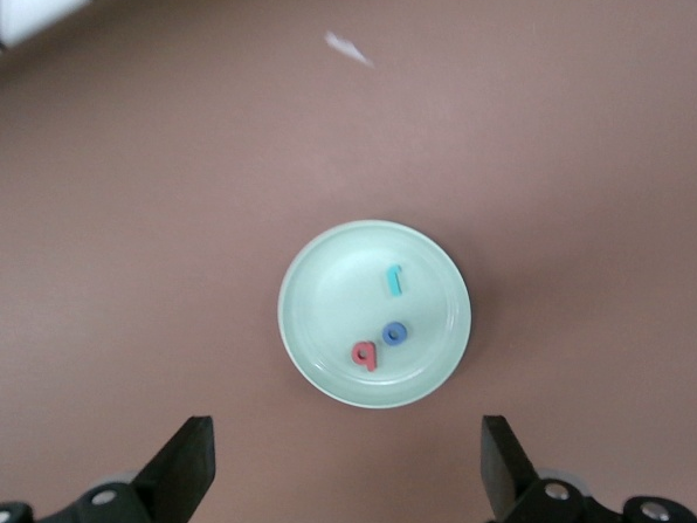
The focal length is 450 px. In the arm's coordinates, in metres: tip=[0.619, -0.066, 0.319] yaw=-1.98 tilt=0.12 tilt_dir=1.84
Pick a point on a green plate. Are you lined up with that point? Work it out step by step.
Green plate: pixel (322, 320)
Where the gripper would land: (396, 264)
Gap right in the image ≈ -0.081 m
Gap up in the image ≈ -0.060 m
Image right, in the arm's axes = (cos(yaw), sin(yaw)) = (cos(-1.98), sin(-1.98)) = (-0.398, -0.917)
Image up, in the arm's axes = (-sin(yaw), cos(yaw)) = (0.917, -0.398)
Move = gap right · image right + gap up · image up = -0.081 · (-0.398, -0.917) + (-0.060) · (0.917, -0.398) = (-0.023, 0.098) m
New position = tip + move = (0.619, -0.066) + (-0.023, 0.098) = (0.596, 0.032) m
Length of the move = √((-0.023)² + 0.098²) = 0.101 m
Lined up (within 0.02 m)? 0.101 ≥ 0.02, so no
